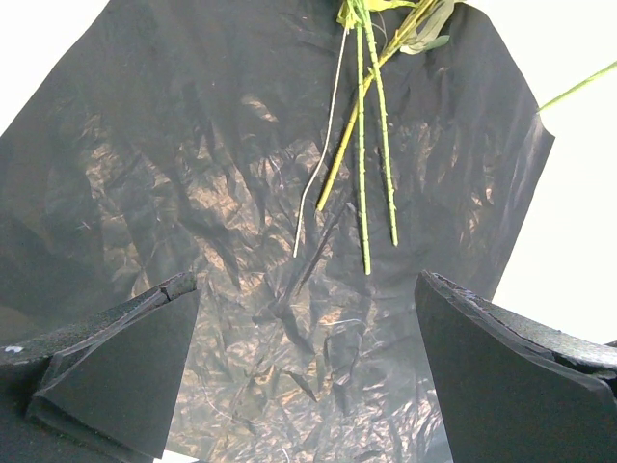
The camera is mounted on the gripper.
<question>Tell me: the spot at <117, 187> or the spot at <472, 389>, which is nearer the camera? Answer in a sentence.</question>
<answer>Between the spot at <117, 187> and the spot at <472, 389>, the lens is nearest to the spot at <472, 389>.</answer>
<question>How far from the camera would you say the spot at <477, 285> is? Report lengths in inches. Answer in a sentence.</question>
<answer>Relative to the camera, the spot at <477, 285> sits at a depth of 18.9 inches.</answer>
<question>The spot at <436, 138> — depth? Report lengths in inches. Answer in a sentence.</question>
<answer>Seen from the camera, the spot at <436, 138> lies at a depth of 17.0 inches.</answer>
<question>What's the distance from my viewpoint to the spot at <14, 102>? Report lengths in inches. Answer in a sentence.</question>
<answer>The spot at <14, 102> has a depth from the camera of 9.9 inches.</answer>
